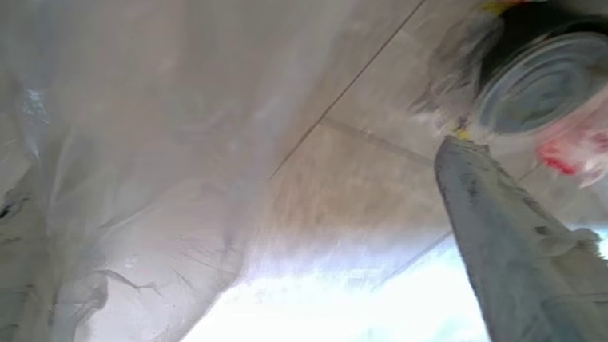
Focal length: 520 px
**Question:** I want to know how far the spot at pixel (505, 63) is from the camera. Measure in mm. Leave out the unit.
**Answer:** 626

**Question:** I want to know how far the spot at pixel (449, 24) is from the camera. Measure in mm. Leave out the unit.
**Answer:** 621

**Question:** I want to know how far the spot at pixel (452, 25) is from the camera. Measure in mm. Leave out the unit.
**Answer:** 625

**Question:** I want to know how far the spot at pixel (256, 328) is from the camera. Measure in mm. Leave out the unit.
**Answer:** 1058

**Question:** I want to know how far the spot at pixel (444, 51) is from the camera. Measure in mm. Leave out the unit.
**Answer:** 649

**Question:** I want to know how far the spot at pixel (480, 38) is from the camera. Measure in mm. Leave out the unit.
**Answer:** 649

